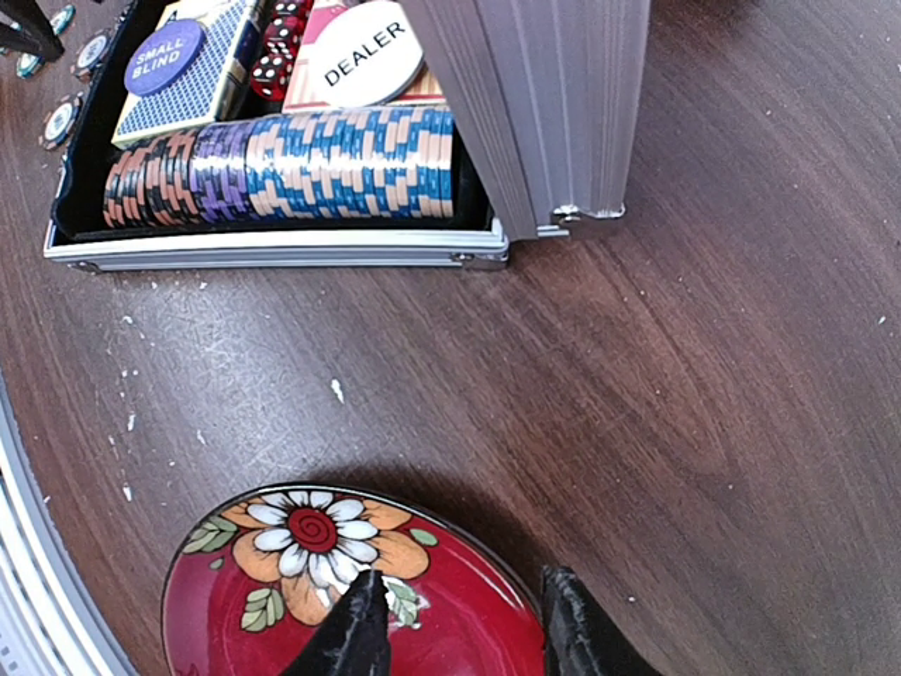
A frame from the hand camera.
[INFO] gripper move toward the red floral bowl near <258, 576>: 78 millimeters to the left, 59 millimeters down, 42 millimeters forward
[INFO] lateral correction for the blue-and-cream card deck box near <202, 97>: left
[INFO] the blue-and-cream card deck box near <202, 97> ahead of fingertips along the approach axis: 132 millimeters
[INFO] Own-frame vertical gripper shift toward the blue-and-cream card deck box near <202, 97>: up
